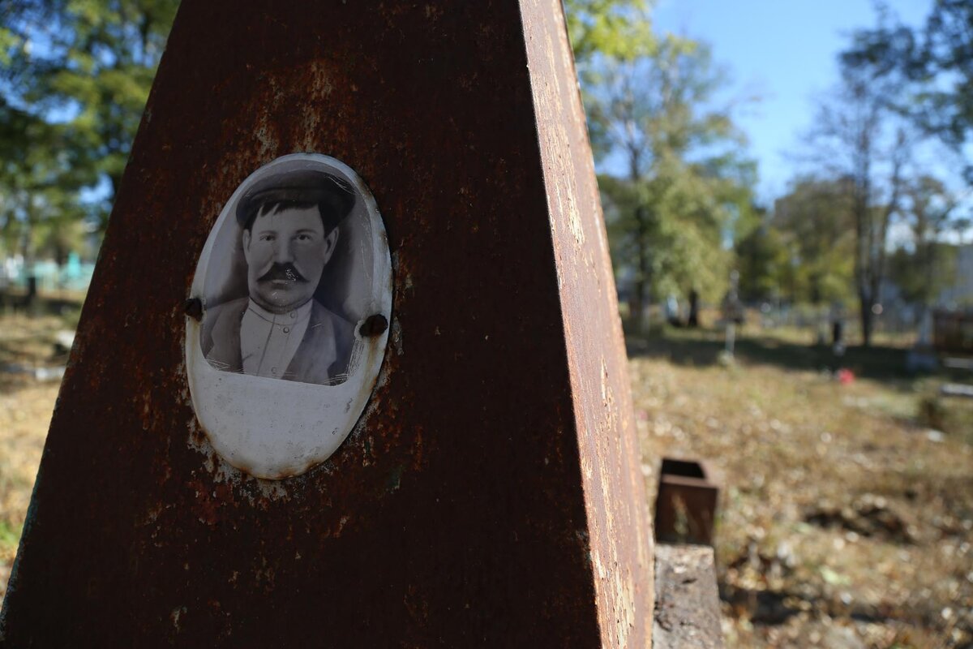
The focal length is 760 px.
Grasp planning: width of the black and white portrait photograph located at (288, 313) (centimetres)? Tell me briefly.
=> Roughly 11.3 centimeters.
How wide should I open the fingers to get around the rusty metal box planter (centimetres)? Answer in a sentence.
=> I'd put it at 12.3 centimeters.
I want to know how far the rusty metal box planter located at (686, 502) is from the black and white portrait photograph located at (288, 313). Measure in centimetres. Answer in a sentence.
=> My estimate is 85.1 centimeters.
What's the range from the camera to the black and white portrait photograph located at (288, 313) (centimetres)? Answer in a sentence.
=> It's about 43.3 centimeters away.
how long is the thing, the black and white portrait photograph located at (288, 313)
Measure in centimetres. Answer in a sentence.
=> It's 18.7 centimeters long.
